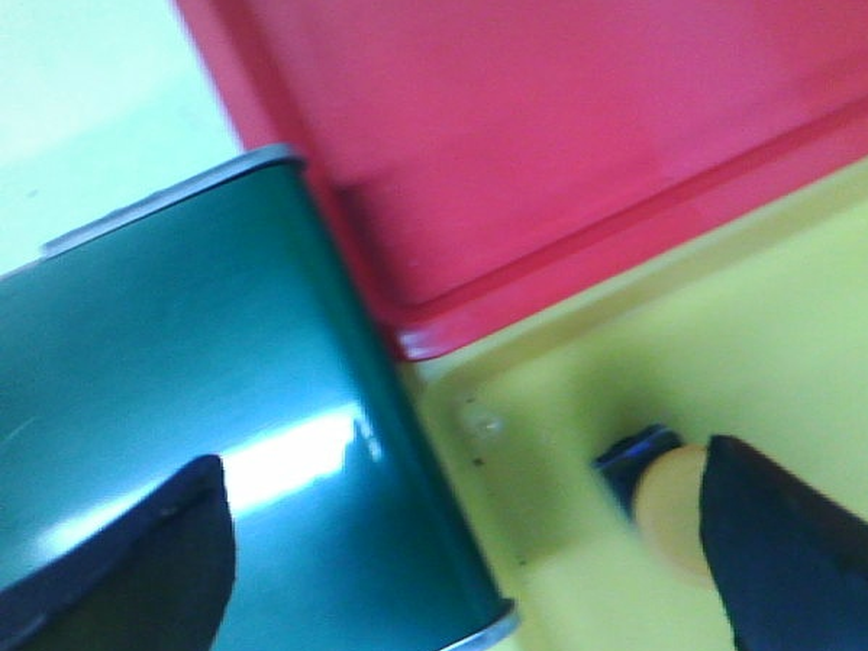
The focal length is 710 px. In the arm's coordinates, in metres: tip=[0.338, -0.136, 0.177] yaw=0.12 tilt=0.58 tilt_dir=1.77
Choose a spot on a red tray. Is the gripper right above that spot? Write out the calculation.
Red tray: pixel (580, 137)
Where the gripper would land: (491, 480)
Error right in the picture ≈ 0.040 m
Error up in the picture ≈ 0.129 m
Picture right, in the arm's axes = (cos(yaw), sin(yaw)) = (cos(0.12), sin(0.12)) = (0.993, 0.120)
Picture up, in the arm's axes = (-sin(yaw), cos(yaw)) = (-0.120, 0.993)
Move = error right · picture right + error up · picture up = 0.040 · (0.993, 0.120) + 0.129 · (-0.120, 0.993) = (0.024, 0.133) m
Goal = tip + move = (0.338, -0.136) + (0.024, 0.133) = (0.362, -0.003) m
Length of the move = √(0.024² + 0.133²) = 0.135 m
Lined up (within 0.02 m)? 0.135 ≥ 0.02, so no
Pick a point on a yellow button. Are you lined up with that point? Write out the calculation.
Yellow button: pixel (670, 502)
Where the gripper would land: (491, 480)
Error right in the picture ≈ 0.057 m
Error up in the picture ≈ -0.007 m
Picture right, in the arm's axes = (cos(yaw), sin(yaw)) = (cos(0.12), sin(0.12)) = (0.993, 0.120)
Picture up, in the arm's axes = (-sin(yaw), cos(yaw)) = (-0.120, 0.993)
Move = error right · picture right + error up · picture up = 0.057 · (0.993, 0.120) + (-0.007) · (-0.120, 0.993) = (0.057, 0.000) m
Goal = tip + move = (0.338, -0.136) + (0.057, 0.000) = (0.395, -0.136) m
Length of the move = √(0.057² + 0.000²) = 0.057 m
Lined up (within 0.02 m)? 0.057 ≥ 0.02, so no
